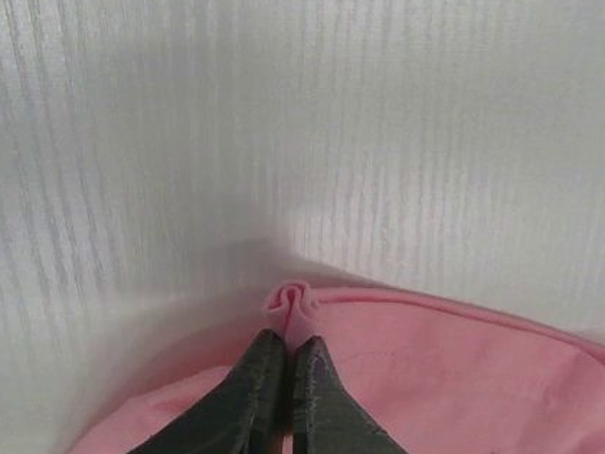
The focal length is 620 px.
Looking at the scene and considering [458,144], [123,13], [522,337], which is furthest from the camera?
[522,337]

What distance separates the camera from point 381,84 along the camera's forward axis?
0.445 ft

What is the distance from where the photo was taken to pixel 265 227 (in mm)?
147

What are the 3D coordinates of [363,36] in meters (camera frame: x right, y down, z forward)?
(0.013, -0.040, 0.130)

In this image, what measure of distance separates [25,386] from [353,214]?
3.69 inches

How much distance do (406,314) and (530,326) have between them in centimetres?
4.0

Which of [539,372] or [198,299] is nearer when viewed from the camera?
[198,299]

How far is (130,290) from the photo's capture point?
150mm

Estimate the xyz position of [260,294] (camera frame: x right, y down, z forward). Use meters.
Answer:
(-0.011, 0.017, 0.156)

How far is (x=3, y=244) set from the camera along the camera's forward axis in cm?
14.0

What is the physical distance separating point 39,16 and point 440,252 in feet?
0.34

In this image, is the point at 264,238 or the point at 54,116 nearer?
the point at 54,116

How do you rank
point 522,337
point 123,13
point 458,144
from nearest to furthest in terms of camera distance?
point 123,13, point 458,144, point 522,337

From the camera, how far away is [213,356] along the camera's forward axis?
16.2cm

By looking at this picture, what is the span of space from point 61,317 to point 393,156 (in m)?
0.09

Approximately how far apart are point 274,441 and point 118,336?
6.6 centimetres

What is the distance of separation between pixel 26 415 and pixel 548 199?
5.75 inches

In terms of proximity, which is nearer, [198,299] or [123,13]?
[123,13]

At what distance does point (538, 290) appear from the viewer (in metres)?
0.17

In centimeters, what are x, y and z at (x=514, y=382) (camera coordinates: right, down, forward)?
(6.3, 4.6, 18.1)

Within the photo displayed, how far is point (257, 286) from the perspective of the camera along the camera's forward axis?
0.15 m

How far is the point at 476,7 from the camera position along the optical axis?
131 mm

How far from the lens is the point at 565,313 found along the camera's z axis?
0.17 metres
